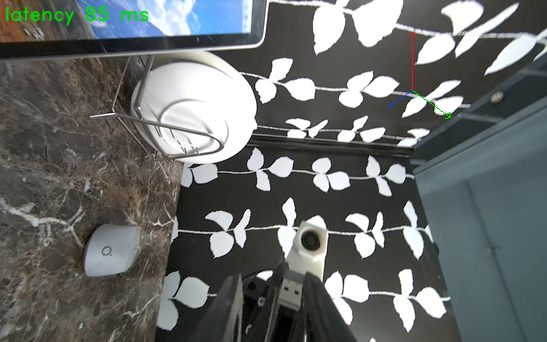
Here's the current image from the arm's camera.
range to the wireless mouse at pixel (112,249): 281 millimeters.
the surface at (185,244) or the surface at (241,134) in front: The surface at (241,134).
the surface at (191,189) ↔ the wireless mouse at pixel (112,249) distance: 476 millimeters.
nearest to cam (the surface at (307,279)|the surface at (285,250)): The surface at (307,279).
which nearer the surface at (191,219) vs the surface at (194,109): The surface at (194,109).
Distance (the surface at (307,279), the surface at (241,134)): 309 millimeters.
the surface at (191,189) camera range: 749 millimeters.
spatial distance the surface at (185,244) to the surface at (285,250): 325 millimeters.
